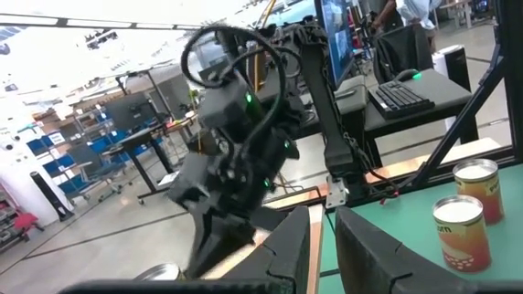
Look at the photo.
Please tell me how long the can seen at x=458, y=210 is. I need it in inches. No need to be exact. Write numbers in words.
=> Five inches.
